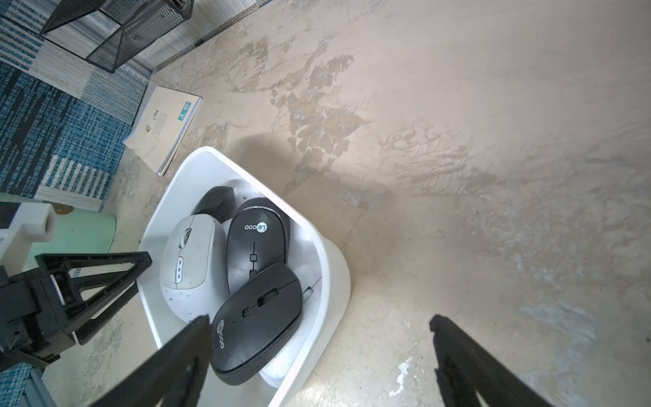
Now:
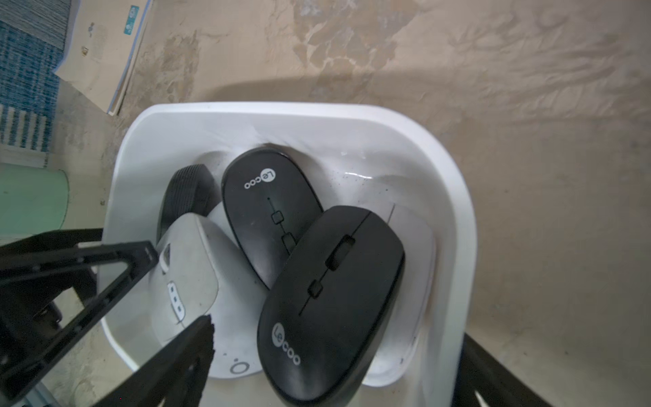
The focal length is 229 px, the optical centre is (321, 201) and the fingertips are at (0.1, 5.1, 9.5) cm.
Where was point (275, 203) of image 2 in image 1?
[256, 248]
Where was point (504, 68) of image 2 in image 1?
[408, 161]
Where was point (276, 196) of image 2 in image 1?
[259, 244]
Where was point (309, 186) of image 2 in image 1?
[284, 243]
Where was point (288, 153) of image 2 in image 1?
[281, 215]
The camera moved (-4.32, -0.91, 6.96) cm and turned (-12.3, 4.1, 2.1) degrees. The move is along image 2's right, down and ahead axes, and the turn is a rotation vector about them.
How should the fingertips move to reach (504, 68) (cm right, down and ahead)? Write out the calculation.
In image 1: (408, 161)
Lens distortion: small
With the camera's turn undone = (408, 161) rotated by (12.3, -4.1, -2.1) degrees = (392, 106)
Parallax in x = 392 - 504 = -112 px
Pixels from centre = 392 - 321 = 71 px
Depth = (focal length · move right - pixels from centre · move ahead) / parallax = (229 · (-4.32) - 71 · 6.96) / (-112) = (-989.28 - 494.16) / (-112) = -1483.44 / (-112) = 13.2 cm
Right of the camera ≈ 10.6 cm
Down from the camera ≈ -7.2 cm
Offset = (right, down, depth) - fingertips = (10.6, -7.2, 13.2) - (0.1, 5.1, 9.5) = (10.5, -12.3, 3.7) cm
If I closed now, would that point be between the fingertips? no
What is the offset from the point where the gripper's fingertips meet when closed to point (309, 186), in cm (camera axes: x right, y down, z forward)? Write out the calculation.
In image 1: (284, 243)
Lens distortion: small
With the camera's turn undone = (284, 243) rotated by (12.3, -4.1, -2.1) degrees = (268, 195)
Parallax in x = 268 - 309 = -41 px
Pixels from centre = 268 - 321 = -53 px
Depth = (focal length · move right - pixels from centre · move ahead) / parallax = (229 · (-4.32) - (-53) · 6.96) / (-41) = (-989.28 - (-368.88)) / (-41) = -620.4 / (-41) = 15.1 cm
Right of the camera = (x - centre x) · depth / focal length = (309 - 321) · 15.1 / 229 = -0.8 cm
Down from the camera = (y - centre y) · depth / focal length = (186 - 201) · 15.1 / 229 = -1.0 cm
Offset = (right, down, depth) - fingertips = (-0.8, -1.0, 15.1) - (0.1, 5.1, 9.5) = (-0.9, -6.1, 5.6) cm
If I closed now, would that point be between the fingertips? no
